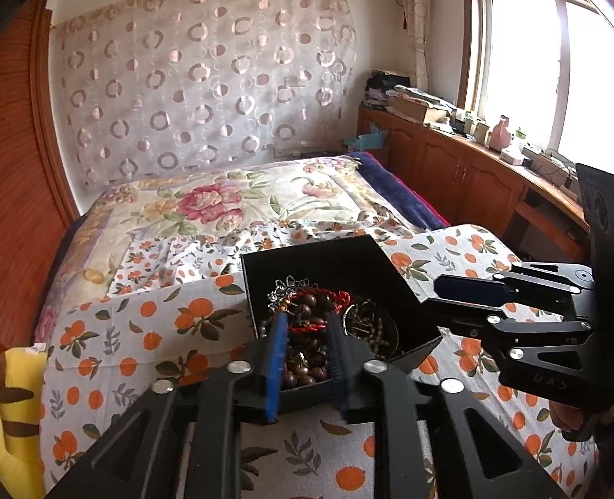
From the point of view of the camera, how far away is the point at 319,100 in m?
1.759

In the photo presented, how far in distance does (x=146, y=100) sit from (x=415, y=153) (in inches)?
75.24

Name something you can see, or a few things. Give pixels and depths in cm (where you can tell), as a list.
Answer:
- orange-print cloth (143, 338): 20.4 cm
- black box (348, 259): 25.0 cm
- red cord bracelet (319, 305)

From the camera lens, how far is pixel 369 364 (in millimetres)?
76

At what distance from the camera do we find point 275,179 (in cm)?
109.3

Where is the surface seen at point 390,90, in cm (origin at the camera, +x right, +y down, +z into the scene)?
(63.4, -121.0, 158.1)

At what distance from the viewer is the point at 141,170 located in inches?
61.63

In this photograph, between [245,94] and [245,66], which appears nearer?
[245,66]

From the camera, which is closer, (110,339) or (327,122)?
(110,339)

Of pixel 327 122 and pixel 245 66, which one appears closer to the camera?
pixel 245 66

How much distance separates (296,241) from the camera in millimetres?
761

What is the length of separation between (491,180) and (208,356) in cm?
143.8

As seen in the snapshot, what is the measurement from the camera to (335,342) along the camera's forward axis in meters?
0.092

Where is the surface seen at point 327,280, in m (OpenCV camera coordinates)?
(0.021, 0.032, 0.256)

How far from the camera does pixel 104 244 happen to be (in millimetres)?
663

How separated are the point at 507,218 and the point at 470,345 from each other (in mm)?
1210

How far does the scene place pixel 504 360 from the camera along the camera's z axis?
0.271 feet

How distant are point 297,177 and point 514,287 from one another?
1065mm
